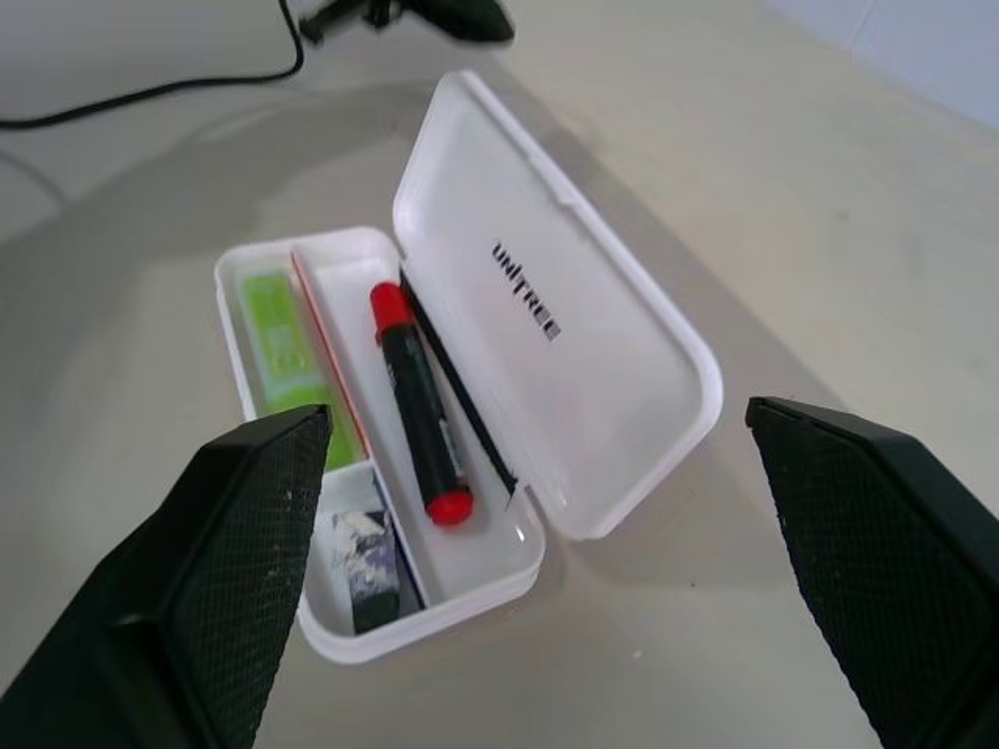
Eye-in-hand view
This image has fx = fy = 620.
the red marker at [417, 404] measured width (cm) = 1.7
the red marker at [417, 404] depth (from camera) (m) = 0.247
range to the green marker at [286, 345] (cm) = 26.2
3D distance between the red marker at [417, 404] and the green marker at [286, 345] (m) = 0.064
